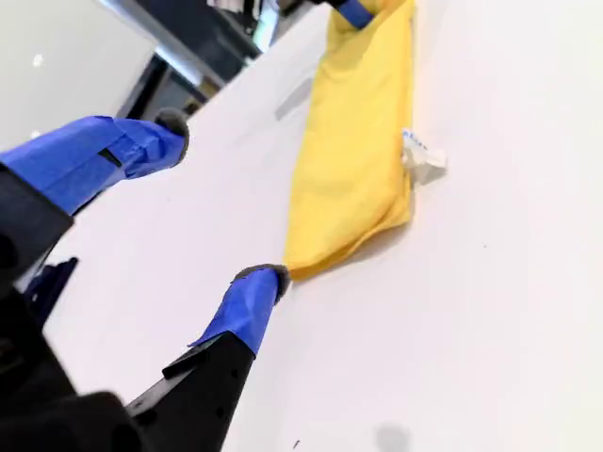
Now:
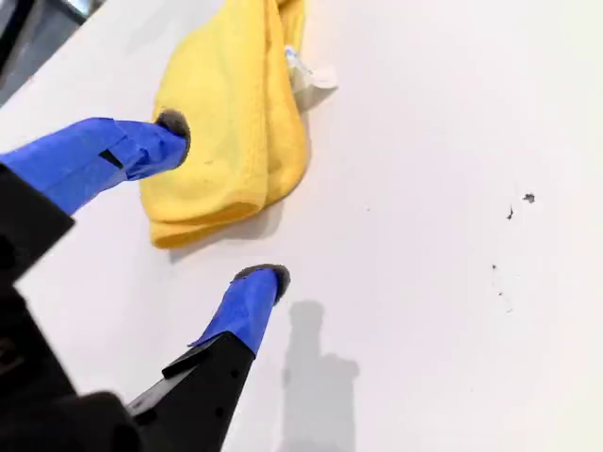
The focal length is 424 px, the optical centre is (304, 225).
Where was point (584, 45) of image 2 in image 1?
out of view
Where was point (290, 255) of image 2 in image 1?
[424, 299]
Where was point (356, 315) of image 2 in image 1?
[491, 357]
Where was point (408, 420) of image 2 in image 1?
out of view
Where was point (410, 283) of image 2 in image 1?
[545, 332]
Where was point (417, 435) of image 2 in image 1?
out of view
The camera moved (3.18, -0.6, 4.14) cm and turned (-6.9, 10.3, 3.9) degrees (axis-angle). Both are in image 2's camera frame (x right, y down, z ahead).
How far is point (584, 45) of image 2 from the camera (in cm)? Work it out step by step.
In image 1: out of view, so can't triangulate
Estimated depth: about 16.2 cm
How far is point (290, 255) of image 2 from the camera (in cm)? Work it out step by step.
In image 1: (424, 299)
Lens distortion: small
With the camera's turn undone = (424, 299) rotated by (6.9, -10.3, -3.9) degrees = (347, 240)
Disparity in x = 347 - 290 = 57 px
Pixels from centre = 347 - 304 = 43 px
Depth = (focal length * move right - pixels from centre * move ahead) / disparity = (424 * 3.18 - 43 * 4.14) / 57 = (1348.32 - 178.02) / 57 = 1170.3 / 57 = 20.5 cm
